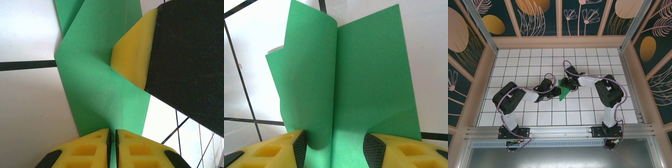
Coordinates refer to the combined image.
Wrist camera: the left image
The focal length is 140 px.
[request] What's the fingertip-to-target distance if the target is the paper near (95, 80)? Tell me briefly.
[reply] Straight-line range from the fingertips to the paper near (95, 80): 3.9 cm.
